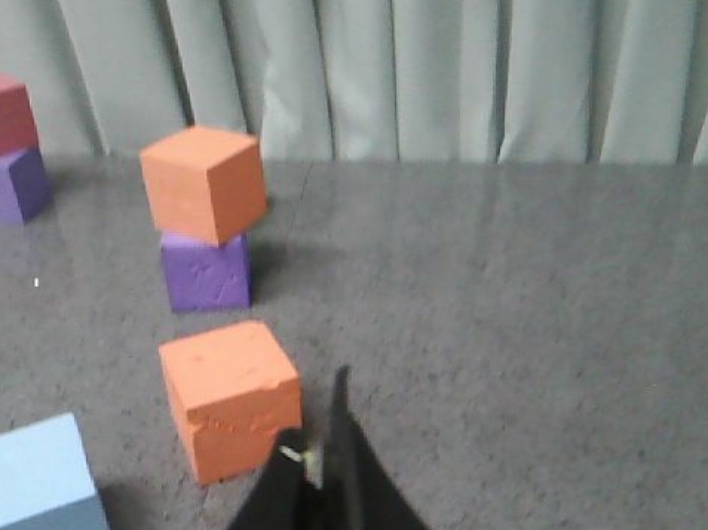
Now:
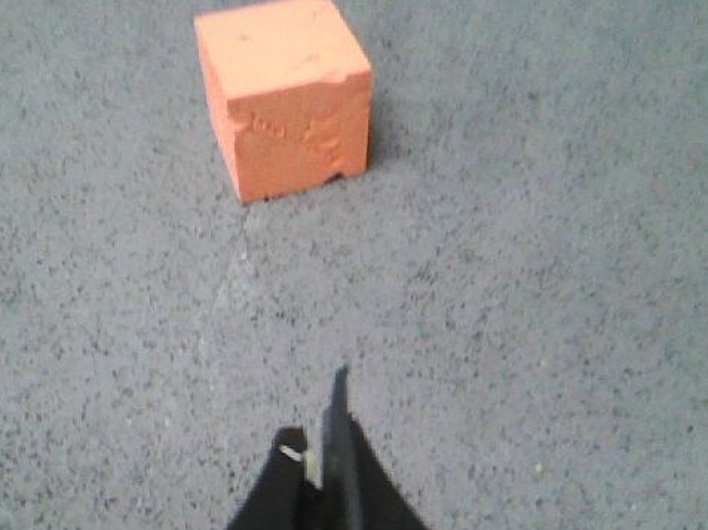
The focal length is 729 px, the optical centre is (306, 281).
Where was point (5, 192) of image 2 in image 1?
out of view
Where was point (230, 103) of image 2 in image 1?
[189, 411]
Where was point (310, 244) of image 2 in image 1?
hidden
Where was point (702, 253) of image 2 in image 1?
[580, 498]
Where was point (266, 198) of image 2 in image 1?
[221, 479]
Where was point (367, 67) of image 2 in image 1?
[294, 374]
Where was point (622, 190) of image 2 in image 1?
[511, 450]
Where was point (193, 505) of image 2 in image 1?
out of view
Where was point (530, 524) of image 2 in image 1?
out of view
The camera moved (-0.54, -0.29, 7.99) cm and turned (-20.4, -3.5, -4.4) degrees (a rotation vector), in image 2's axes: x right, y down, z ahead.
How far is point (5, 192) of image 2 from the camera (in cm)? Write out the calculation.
In image 1: out of view, so can't triangulate
Estimated depth ≈ 34.8 cm
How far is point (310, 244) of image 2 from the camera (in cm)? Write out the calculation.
In image 1: hidden, so can't triangulate
Estimated depth ≈ 32.4 cm
